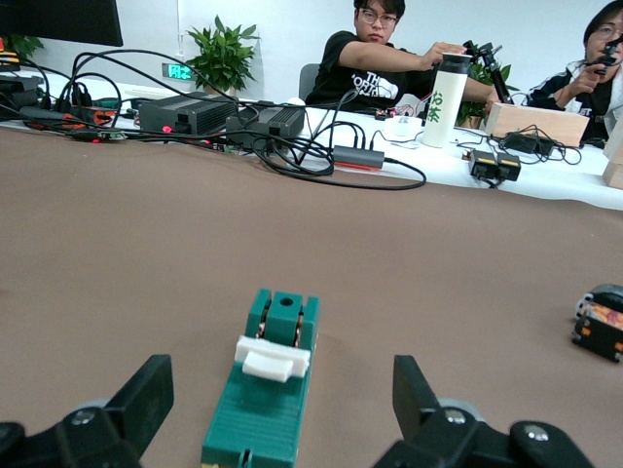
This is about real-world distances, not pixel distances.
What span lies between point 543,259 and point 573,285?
0.164ft

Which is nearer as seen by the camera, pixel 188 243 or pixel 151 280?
pixel 151 280

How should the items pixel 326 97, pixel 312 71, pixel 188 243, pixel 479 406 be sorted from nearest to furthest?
1. pixel 479 406
2. pixel 188 243
3. pixel 326 97
4. pixel 312 71

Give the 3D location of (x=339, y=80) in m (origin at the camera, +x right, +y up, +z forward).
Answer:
(0.110, 0.695, 1.656)

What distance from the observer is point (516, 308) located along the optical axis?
0.34m

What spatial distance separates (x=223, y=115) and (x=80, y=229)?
53.6 cm

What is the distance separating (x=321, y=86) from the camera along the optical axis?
1674 mm

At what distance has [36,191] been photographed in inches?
17.85

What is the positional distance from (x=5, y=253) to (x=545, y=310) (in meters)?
0.49

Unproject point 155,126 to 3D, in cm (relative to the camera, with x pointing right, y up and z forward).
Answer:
(-31.2, 22.0, 73.6)

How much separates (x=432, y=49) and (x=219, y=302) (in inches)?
54.41

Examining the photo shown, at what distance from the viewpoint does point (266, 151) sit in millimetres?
667

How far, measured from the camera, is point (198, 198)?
48.8 centimetres

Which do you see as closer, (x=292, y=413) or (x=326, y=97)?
(x=292, y=413)

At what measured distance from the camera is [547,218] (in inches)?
21.91

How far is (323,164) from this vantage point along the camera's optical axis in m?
0.68

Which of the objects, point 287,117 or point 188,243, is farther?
point 287,117

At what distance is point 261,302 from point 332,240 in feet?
0.65

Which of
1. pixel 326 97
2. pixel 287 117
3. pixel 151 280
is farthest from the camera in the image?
pixel 326 97

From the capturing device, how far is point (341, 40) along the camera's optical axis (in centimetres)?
158.6

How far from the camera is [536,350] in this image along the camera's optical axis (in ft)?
0.97

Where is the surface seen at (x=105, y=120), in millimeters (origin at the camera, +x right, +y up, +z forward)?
(-424, 239, 760)

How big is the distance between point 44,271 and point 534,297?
44.7 cm
